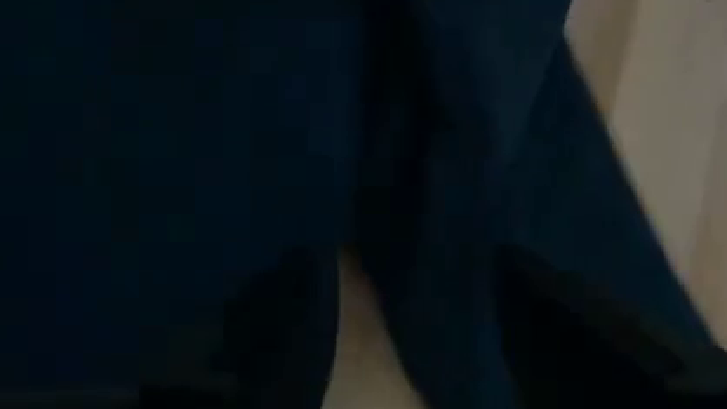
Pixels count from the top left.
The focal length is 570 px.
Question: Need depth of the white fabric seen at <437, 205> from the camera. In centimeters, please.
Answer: no white fabric in view

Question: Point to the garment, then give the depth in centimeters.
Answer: <435, 295>, 15.4 centimetres

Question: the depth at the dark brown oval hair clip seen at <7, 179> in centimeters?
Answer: no dark brown oval hair clip in this image

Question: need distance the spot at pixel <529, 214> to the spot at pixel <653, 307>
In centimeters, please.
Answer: 5.1

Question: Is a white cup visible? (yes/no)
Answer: no

